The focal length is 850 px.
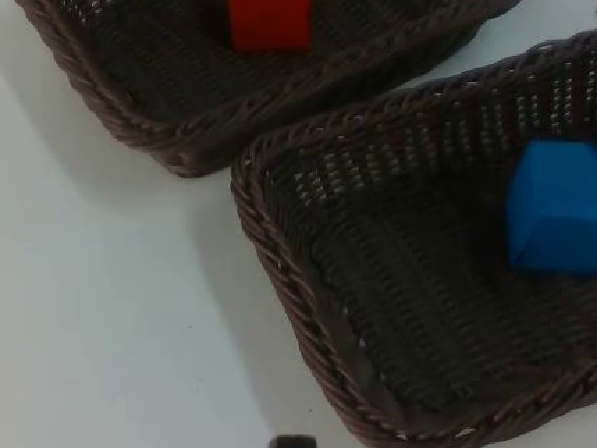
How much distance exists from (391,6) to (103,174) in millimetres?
224

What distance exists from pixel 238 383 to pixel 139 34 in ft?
0.819

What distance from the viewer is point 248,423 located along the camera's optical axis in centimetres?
42.6

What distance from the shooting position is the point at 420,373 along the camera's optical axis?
16.91 inches

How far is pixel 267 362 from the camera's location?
446mm

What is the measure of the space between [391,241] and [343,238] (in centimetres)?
2.7

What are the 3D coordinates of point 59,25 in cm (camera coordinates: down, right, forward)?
(-11.2, -13.5, 48.4)

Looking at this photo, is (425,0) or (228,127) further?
(425,0)

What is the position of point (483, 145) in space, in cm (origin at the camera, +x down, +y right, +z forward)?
(-4.6, 10.7, 50.5)

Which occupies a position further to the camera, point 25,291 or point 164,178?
point 164,178

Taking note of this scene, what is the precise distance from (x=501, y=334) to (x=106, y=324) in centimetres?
20.9

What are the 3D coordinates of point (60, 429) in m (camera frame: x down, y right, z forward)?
(0.103, -0.119, 0.420)

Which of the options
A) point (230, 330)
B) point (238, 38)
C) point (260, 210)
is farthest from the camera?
point (238, 38)

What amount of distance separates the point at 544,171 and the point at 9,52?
1.161 ft

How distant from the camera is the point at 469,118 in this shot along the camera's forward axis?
1.606 feet

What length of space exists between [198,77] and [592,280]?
26.2 centimetres

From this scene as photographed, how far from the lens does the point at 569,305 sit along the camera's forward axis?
1.500 ft

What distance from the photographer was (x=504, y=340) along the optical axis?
1.453 ft

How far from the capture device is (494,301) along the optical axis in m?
0.457

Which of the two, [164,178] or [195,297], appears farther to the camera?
[164,178]

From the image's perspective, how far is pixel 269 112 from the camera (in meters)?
0.455

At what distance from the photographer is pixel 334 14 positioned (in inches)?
22.62

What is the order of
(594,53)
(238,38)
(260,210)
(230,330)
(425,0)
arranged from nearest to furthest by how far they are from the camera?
(260,210) < (230,330) < (594,53) < (238,38) < (425,0)
